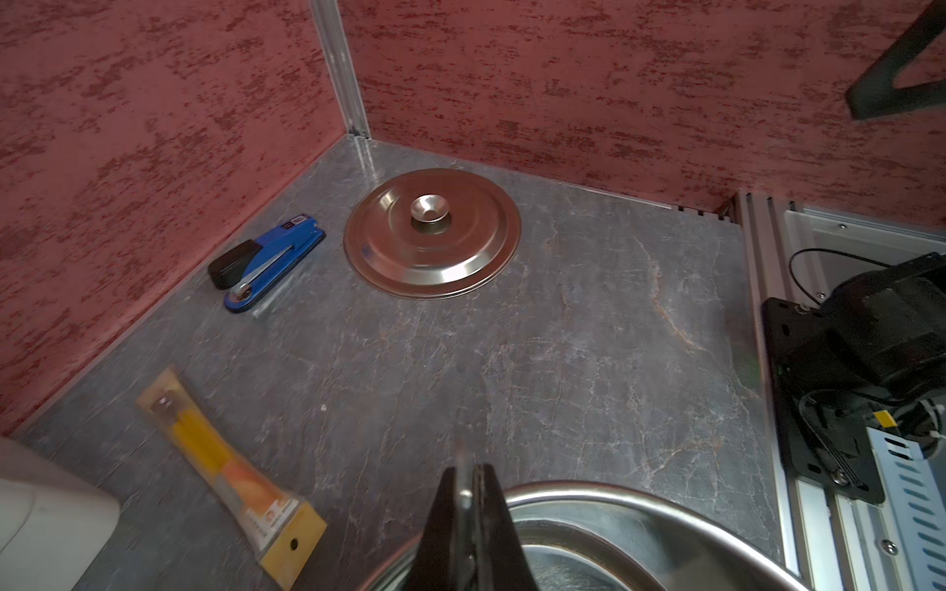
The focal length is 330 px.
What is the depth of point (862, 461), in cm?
29.9
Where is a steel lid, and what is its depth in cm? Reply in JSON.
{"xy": [461, 256], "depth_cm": 45.3}
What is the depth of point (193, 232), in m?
0.481
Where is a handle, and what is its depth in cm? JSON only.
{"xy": [464, 494], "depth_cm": 8.4}
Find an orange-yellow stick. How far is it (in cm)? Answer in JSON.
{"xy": [225, 471], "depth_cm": 30.2}
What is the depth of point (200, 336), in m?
0.404
